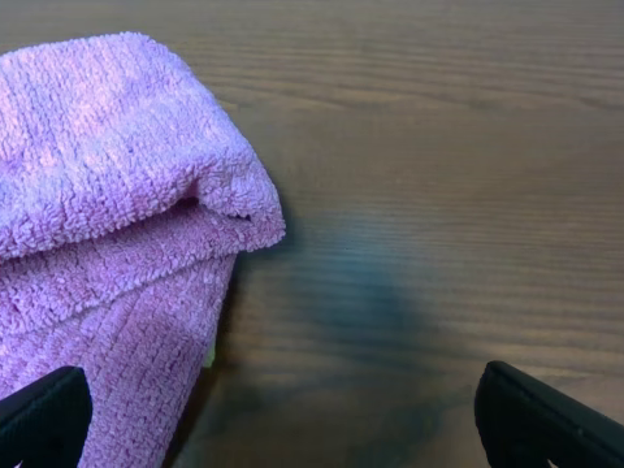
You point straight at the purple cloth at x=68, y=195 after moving 7.1 cm left and 2.1 cm up.
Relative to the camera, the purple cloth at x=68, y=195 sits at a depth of 14.4 cm.
